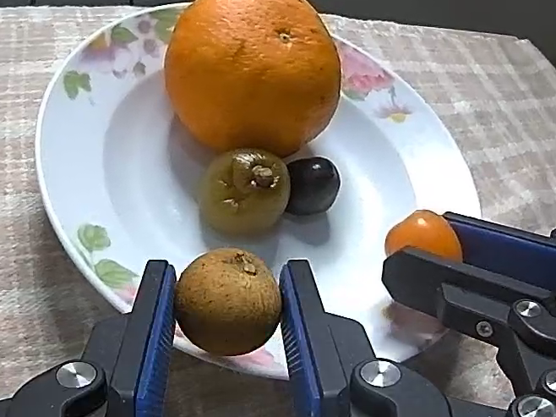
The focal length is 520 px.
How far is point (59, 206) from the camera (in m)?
0.15
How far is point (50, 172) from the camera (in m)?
0.16
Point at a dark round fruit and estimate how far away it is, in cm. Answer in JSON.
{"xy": [312, 186], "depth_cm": 19.5}
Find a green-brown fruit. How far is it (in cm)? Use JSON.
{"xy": [242, 192], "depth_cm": 17.7}
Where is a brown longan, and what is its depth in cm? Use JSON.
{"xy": [227, 302], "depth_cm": 10.5}
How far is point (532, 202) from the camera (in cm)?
26.4
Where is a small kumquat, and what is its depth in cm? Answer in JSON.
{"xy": [422, 237], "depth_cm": 14.9}
